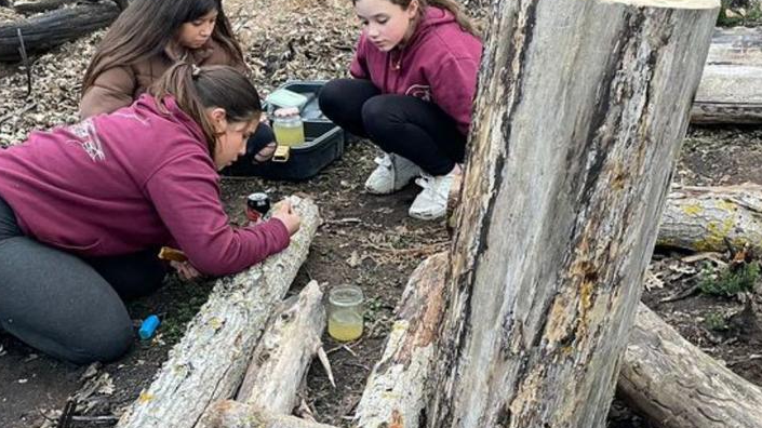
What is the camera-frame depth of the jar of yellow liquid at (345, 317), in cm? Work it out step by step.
Opposite edges: (345, 284), (345, 343)
Real span across the line of sight ≈ 23.4 cm
Span in the image = 343 - 284 = 59 px
Focal length ≈ 860 px
Depth = focal length * real span / span in the image = 860 * 23.4 / 59 = 341.1 cm
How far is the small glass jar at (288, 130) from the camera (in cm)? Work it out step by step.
Opposite edges: (289, 107), (289, 148)
Real span across the line of sight ≈ 22.1 cm
Span in the image = 148 - 107 = 41 px
Depth = focal length * real span / span in the image = 860 * 22.1 / 41 = 463.6 cm
